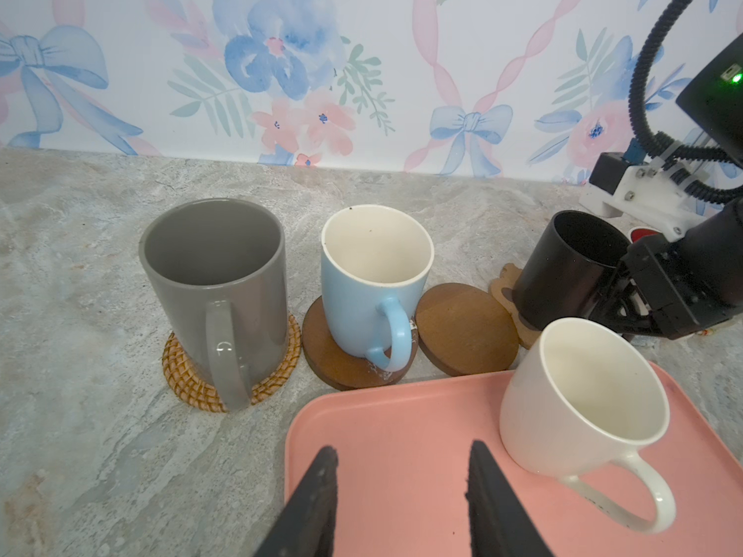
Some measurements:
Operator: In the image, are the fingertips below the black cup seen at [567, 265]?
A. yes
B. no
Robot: A. yes
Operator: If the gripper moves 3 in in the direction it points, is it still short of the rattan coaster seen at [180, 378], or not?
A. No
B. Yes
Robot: B. Yes
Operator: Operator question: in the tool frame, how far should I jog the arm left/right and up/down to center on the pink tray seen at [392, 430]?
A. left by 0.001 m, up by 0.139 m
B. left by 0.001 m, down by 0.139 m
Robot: B. left by 0.001 m, down by 0.139 m
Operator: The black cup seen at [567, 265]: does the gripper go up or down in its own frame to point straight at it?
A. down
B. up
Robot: A. down
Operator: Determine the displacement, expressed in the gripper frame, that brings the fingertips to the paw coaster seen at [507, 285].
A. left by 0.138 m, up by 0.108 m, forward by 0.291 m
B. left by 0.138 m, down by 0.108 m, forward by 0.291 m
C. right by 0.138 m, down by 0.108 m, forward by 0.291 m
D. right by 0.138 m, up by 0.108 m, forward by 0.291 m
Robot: C. right by 0.138 m, down by 0.108 m, forward by 0.291 m
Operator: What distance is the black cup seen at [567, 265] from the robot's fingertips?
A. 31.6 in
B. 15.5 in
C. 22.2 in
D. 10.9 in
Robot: D. 10.9 in
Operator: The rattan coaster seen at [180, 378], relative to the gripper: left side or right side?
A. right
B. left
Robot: B. left
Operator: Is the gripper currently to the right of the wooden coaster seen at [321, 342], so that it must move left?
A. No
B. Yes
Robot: B. Yes
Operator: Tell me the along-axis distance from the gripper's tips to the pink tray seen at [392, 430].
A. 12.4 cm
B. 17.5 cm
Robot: A. 12.4 cm
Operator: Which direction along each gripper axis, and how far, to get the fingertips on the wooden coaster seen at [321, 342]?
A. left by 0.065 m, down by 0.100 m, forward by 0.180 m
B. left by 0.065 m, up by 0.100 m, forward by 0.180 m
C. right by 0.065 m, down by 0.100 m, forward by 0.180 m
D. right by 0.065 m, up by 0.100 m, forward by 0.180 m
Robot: A. left by 0.065 m, down by 0.100 m, forward by 0.180 m
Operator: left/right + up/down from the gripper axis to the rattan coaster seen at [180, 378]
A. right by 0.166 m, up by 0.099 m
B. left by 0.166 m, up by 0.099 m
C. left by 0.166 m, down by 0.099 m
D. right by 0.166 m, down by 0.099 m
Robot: C. left by 0.166 m, down by 0.099 m
